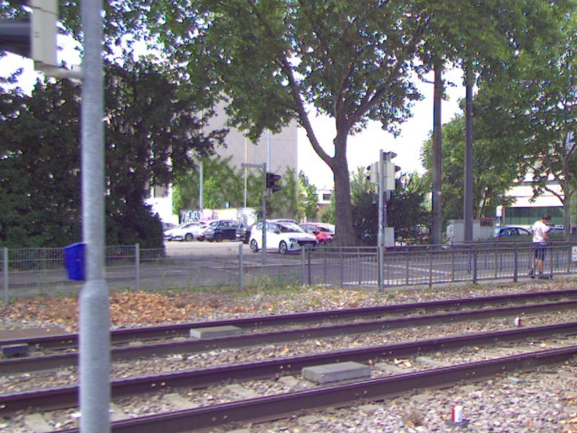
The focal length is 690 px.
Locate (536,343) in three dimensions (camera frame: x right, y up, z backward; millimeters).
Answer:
(2945, -1453, -7960)

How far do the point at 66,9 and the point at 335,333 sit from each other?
6.63 m

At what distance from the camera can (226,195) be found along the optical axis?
7144 centimetres

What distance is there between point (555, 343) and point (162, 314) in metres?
6.45

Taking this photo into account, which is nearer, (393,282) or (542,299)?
(542,299)

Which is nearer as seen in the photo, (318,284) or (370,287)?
(370,287)

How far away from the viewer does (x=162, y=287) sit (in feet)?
49.8

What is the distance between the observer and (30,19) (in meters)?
3.73

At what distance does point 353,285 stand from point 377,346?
5951mm

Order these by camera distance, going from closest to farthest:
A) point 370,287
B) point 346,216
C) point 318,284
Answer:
point 370,287 < point 318,284 < point 346,216

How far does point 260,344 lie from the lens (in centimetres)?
908

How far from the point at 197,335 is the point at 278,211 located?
6558 centimetres

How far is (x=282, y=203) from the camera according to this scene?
75205mm

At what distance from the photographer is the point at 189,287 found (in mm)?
15138

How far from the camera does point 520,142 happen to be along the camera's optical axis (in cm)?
3985

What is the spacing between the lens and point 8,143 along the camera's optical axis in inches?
858

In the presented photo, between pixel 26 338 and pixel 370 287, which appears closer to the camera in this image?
pixel 26 338

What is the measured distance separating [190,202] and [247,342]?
6098 centimetres

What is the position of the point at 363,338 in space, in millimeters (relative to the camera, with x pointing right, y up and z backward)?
(928, -1450, -8452)

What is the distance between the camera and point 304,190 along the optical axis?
7095cm

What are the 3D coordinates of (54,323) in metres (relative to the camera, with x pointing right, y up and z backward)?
(-3.73, -1.66, -11.46)

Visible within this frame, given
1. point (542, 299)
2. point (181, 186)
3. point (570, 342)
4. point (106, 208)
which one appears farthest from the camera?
point (181, 186)

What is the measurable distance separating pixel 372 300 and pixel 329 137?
1695 cm
